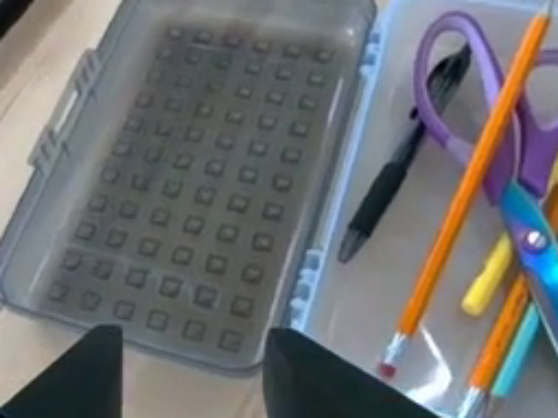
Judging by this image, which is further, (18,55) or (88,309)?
(18,55)

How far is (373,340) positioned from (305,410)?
22.3cm

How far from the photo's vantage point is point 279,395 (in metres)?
0.105

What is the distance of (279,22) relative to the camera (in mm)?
407

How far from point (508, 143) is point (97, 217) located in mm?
191

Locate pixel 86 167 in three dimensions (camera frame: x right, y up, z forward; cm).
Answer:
(-9.9, 2.2, 35.5)

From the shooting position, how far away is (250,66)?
390 millimetres

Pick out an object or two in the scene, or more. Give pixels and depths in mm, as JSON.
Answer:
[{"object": "orange pencil", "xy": [462, 204], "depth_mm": 323}, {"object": "black pen", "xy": [381, 189], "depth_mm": 340}]

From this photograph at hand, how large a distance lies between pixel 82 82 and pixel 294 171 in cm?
11.8

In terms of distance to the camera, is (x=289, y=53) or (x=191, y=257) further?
(x=289, y=53)

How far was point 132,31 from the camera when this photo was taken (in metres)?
0.392

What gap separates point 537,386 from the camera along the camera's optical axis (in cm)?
30.2

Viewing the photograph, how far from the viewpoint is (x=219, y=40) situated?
40.1cm

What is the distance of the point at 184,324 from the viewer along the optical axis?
312 millimetres

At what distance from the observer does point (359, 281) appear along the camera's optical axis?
0.326 metres

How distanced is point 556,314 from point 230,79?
19.3 cm

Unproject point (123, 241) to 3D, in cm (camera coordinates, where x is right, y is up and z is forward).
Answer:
(-7.5, -1.6, 33.4)

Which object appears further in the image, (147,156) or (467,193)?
(147,156)
